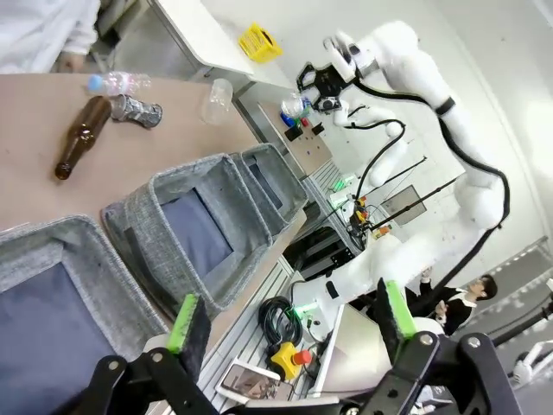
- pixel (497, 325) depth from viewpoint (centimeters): 265
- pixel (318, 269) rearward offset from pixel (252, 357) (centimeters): 189
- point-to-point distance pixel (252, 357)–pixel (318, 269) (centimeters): 194
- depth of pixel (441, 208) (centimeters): 330
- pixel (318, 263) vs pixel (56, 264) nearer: pixel (56, 264)
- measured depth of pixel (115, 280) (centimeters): 35
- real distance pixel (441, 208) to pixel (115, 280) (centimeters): 363
